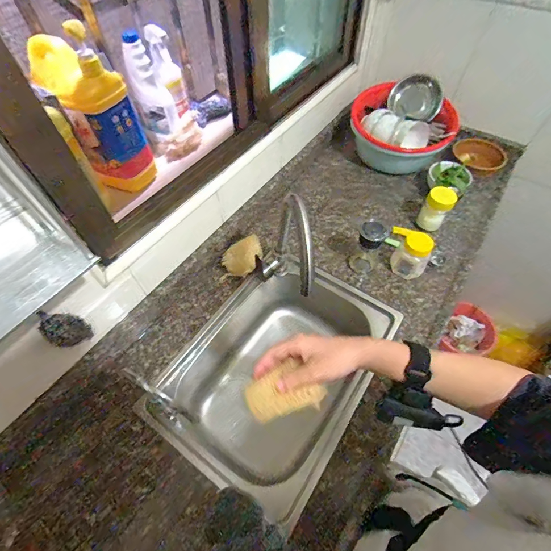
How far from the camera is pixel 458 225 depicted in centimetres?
85.2

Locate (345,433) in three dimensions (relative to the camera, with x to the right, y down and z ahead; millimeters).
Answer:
(126, 283, 571)

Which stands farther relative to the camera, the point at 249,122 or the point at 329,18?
the point at 329,18

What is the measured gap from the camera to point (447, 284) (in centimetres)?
75.0

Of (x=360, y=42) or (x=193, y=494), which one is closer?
(x=193, y=494)

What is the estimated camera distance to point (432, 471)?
1.822ft

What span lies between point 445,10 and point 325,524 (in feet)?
4.563

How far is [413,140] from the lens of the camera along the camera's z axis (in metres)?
0.966

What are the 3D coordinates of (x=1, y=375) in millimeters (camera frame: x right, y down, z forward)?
(-457, 167, 530)

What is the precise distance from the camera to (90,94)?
521 mm

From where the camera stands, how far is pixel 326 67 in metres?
1.073

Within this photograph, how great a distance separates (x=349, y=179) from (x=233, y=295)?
1.767ft

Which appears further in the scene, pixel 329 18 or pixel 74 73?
pixel 329 18

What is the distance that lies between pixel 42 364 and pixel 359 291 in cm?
66.0

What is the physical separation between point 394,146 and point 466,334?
3.084ft

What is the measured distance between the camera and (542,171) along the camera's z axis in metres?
1.044

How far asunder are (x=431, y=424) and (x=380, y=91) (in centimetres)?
98.7

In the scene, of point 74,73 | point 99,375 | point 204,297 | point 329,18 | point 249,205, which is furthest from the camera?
point 329,18

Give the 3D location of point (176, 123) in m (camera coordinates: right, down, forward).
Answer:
(-0.232, -0.355, 0.742)

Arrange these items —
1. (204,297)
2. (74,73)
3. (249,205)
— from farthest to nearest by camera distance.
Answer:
(249,205) > (204,297) > (74,73)

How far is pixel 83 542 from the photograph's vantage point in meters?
0.495

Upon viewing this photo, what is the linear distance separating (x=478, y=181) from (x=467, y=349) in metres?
0.797

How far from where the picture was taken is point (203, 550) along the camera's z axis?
0.487m
